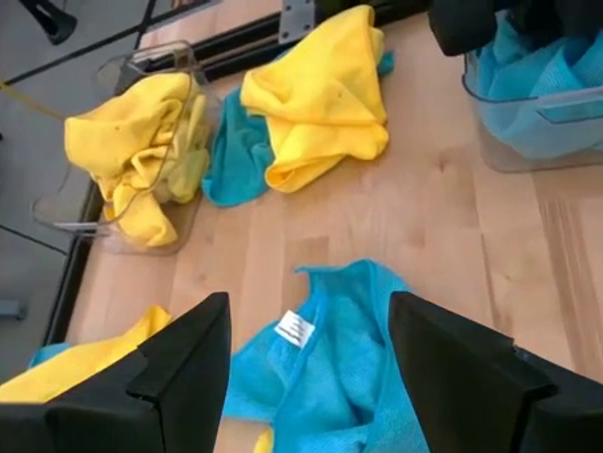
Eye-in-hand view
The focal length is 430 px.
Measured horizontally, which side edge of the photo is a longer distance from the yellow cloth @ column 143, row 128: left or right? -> right
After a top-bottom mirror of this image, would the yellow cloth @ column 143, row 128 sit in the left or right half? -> left
